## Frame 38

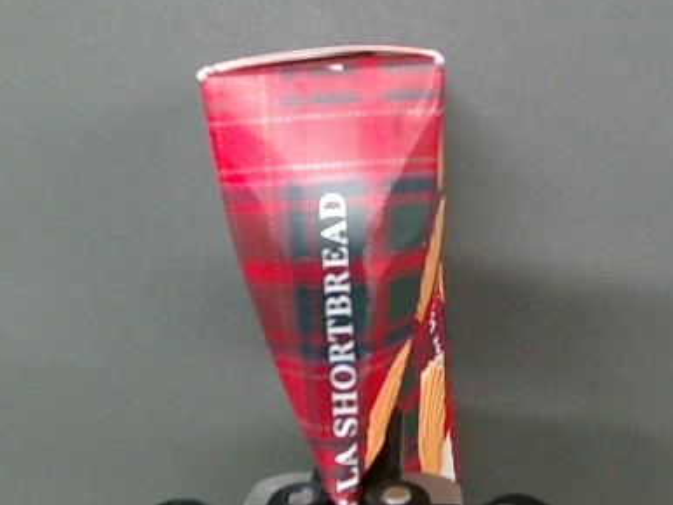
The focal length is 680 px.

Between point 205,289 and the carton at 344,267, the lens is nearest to the carton at 344,267.
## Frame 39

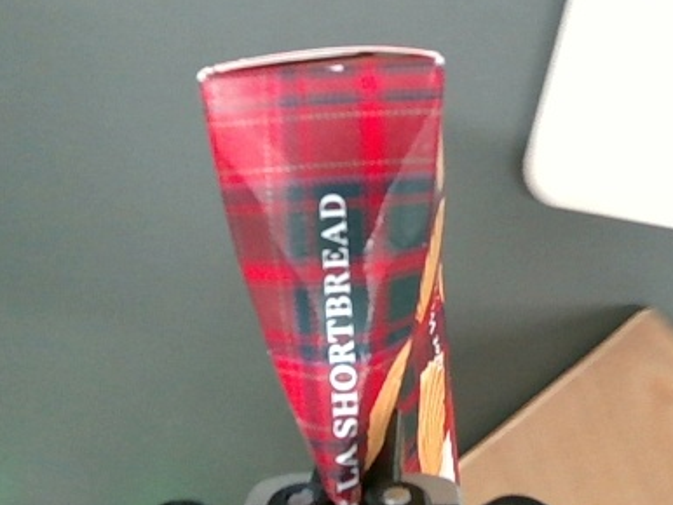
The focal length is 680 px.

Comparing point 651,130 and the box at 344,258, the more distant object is point 651,130.
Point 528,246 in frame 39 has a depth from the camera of 534 millimetres.
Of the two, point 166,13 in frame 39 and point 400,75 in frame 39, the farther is point 166,13 in frame 39.
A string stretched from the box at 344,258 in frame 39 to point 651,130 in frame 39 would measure 448 millimetres.
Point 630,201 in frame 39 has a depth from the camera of 506 millimetres.
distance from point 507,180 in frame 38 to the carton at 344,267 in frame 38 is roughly 118 millimetres
